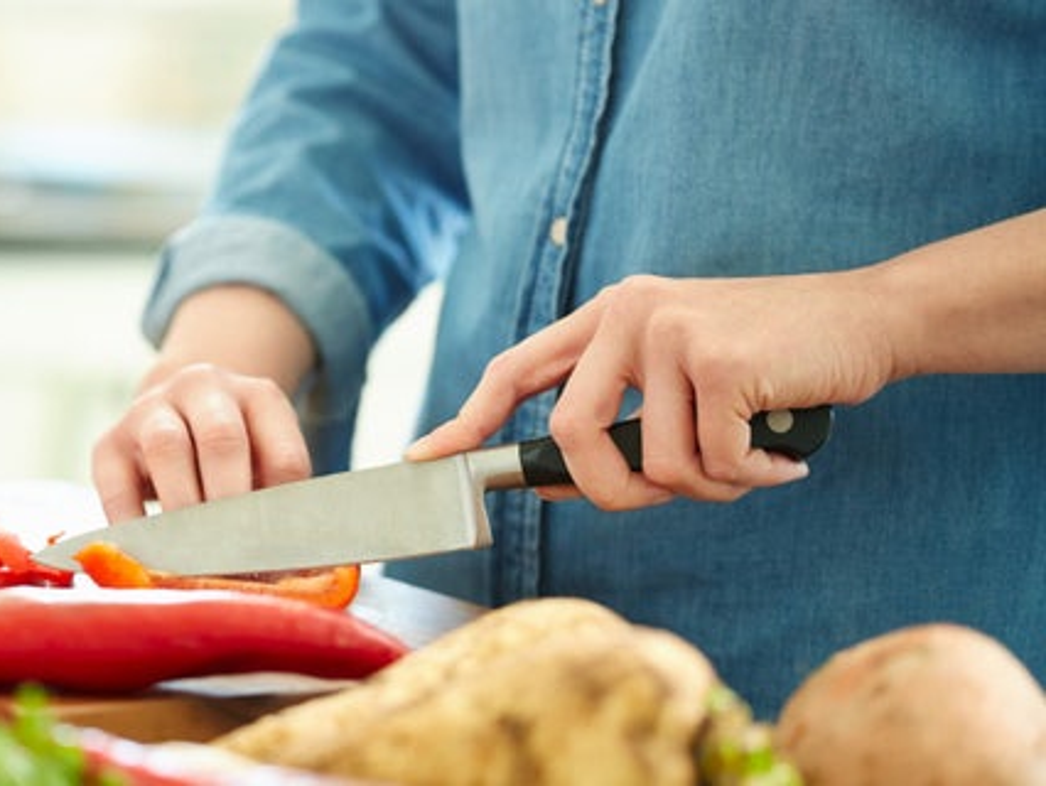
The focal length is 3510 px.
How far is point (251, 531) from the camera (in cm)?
127.2
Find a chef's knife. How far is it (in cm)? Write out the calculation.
Location: (381, 504)
Edges: (35, 556), (831, 423)
Size in the image = sqrt((831 - 35)**2 + (556 - 423)**2) = 807 px
Physical size ~ 28.8 cm
Distance = focal length * physical size / size in the image = 3510 * 28.8 / 807 = 125.3 cm
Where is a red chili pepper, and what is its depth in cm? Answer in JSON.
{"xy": [82, 637], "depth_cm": 110.7}
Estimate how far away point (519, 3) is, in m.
1.411
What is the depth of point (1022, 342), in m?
1.194
